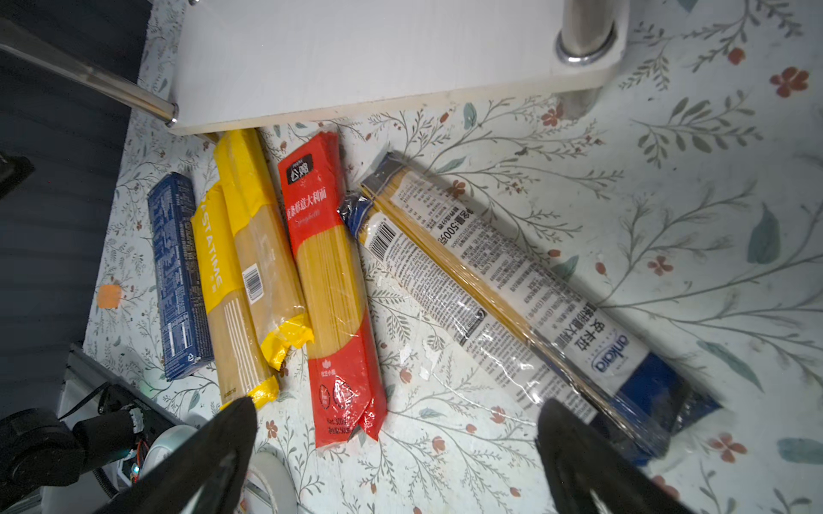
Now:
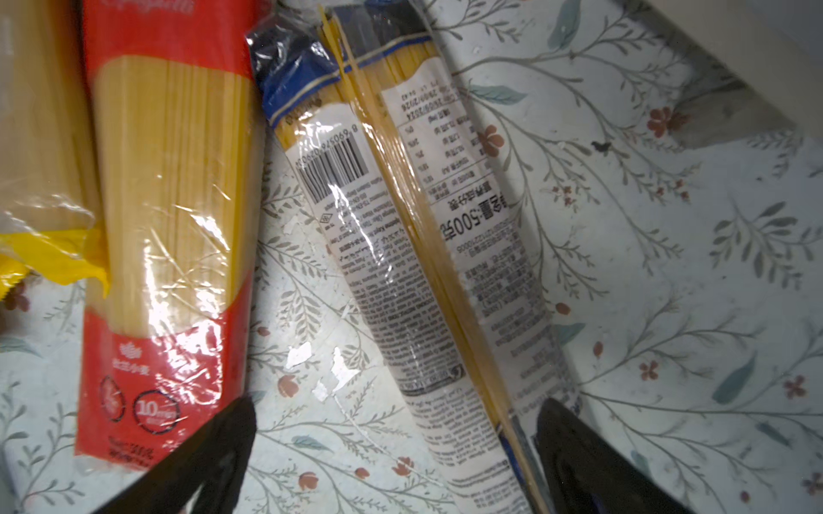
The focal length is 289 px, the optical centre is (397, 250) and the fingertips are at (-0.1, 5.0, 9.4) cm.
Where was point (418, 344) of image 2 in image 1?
[452, 307]
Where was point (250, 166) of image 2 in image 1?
[352, 259]
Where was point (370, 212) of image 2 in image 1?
[403, 250]
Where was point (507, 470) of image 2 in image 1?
[549, 372]
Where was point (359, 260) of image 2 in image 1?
[408, 276]
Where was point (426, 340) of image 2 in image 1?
[455, 302]
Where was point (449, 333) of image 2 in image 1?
[466, 292]
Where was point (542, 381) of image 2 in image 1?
[543, 299]
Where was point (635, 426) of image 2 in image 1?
[683, 317]
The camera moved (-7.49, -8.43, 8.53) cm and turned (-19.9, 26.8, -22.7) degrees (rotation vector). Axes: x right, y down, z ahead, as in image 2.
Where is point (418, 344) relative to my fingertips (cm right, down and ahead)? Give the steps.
Same point in image 1: (452, 307)
Lens distortion: small
Without the rotation = (452, 307) rotated by (19.9, -26.8, 22.7) degrees = (310, 196)
Parallax in y = 196 - 344 = -148 px
Pixels from centre = 196 - 250 = -54 px
Depth = (focal length · move down - pixels from centre · move ahead) / parallax = (289 · (-8.43) - (-54) · 8.53) / (-148) = (-2436.27 - (-460.62)) / (-148) = -1975.65 / (-148) = 13.3 cm
Right of the camera ≈ 1.0 cm
Down from the camera ≈ 4.1 cm
From the fingertips = (right, down, depth) - fingertips = (1.0, 4.1, 13.3) - (-0.1, 5.0, 9.4) = (1.1, -0.9, 3.9) cm
Between the fingers? no
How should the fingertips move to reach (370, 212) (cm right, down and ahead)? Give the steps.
Same point in image 1: (403, 250)
Lens distortion: small
Without the rotation = (403, 250) rotated by (19.9, -26.8, 22.7) degrees = (279, 113)
Parallax in y = 113 - 212 = -99 px
Pixels from centre = 113 - 250 = -137 px
Depth = (focal length · move down - pixels from centre · move ahead) / parallax = (289 · (-8.43) - (-137) · 8.53) / (-99) = (-2436.27 - (-1168.61)) / (-99) = -1267.66 / (-99) = 12.8 cm
Right of the camera = (x - centre x) · depth / focal length = (370 - 397) · 12.8 / 289 = -1.2 cm
Down from the camera = (y - centre y) · depth / focal length = (212 - 250) · 12.8 / 289 = -1.7 cm
From the fingertips = (right, down, depth) - fingertips = (-1.2, -1.7, 12.8) - (-0.1, 5.0, 9.4) = (-1.1, -6.7, 3.4) cm
Between the fingers? no
